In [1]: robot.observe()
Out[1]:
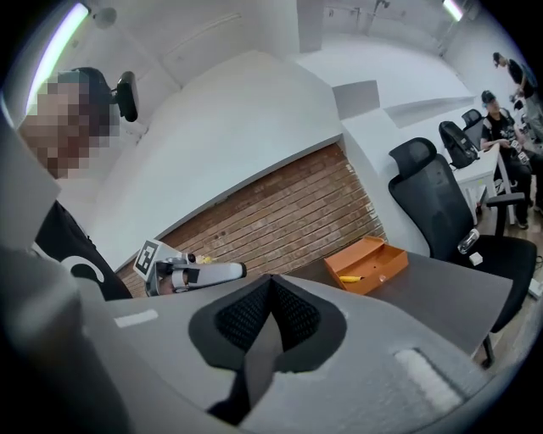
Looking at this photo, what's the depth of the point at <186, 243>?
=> 38.0 inches
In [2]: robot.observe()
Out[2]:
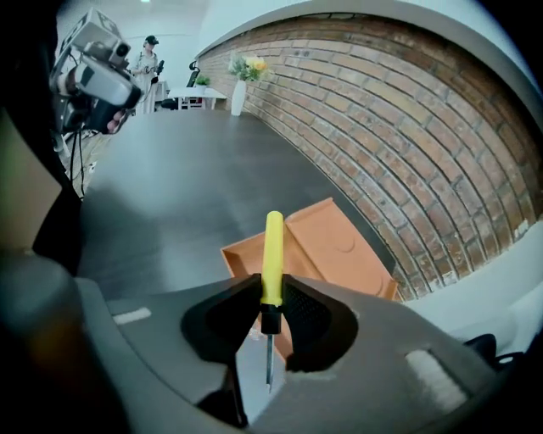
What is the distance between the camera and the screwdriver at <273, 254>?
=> 4.5 inches
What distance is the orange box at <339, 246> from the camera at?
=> 8.3 inches
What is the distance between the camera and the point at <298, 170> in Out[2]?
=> 18.0 inches
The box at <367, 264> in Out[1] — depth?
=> 16.5 inches
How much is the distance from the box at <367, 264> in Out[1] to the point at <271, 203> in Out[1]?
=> 25.4 inches
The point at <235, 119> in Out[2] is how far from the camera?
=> 24.5 inches
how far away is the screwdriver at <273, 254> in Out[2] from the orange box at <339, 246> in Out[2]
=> 6.0 inches
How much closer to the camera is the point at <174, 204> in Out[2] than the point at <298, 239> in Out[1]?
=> 22.9 inches
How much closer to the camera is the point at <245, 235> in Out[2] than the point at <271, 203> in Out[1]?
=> 24.1 inches
